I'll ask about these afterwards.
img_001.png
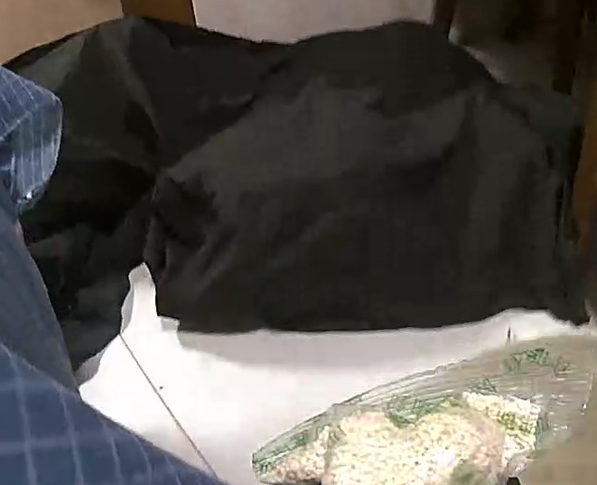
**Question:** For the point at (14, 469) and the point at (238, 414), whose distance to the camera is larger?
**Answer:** the point at (238, 414)

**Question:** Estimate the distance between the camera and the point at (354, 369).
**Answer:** roughly 69.3 cm

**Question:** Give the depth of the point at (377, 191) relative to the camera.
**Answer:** roughly 69.4 cm

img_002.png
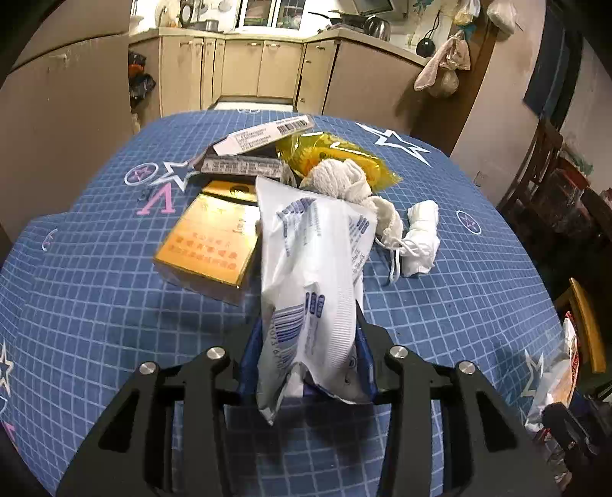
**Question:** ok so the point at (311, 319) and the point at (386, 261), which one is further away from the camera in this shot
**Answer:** the point at (386, 261)

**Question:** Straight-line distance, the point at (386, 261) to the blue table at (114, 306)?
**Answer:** roughly 19.8 cm

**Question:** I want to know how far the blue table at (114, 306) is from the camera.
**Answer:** roughly 10.9 cm

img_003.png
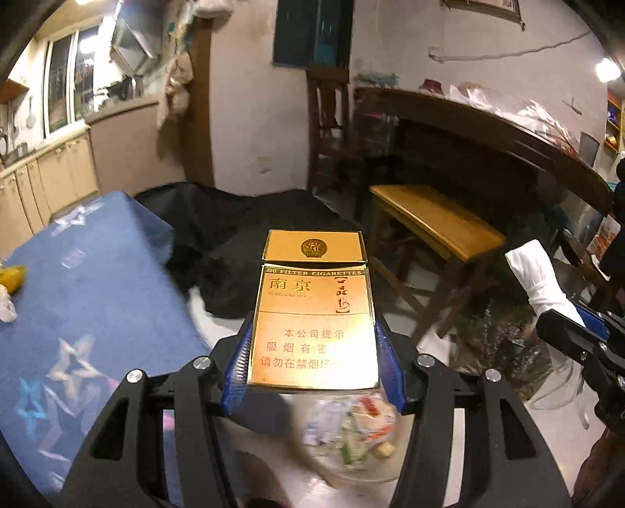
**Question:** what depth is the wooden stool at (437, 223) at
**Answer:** roughly 52.2 cm

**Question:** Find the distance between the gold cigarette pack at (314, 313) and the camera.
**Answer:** roughly 10.8 cm

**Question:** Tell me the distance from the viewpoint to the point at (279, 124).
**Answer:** roughly 119.9 cm

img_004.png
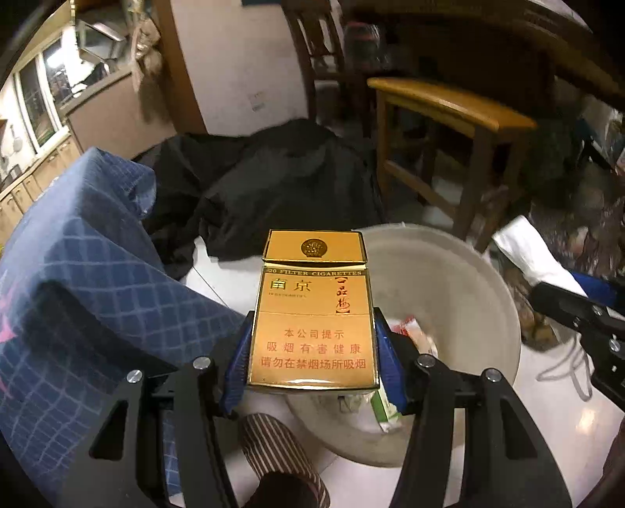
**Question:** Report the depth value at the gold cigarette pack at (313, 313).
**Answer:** roughly 10.8 cm

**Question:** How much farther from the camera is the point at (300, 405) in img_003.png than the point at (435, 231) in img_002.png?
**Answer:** 28.8 cm

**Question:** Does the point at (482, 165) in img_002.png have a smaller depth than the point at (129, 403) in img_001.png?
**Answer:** no

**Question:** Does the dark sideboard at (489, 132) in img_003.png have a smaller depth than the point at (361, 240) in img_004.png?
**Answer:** no

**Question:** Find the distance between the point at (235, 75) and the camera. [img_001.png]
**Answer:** roughly 101.6 cm

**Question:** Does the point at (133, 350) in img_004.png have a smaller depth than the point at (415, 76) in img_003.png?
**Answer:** yes

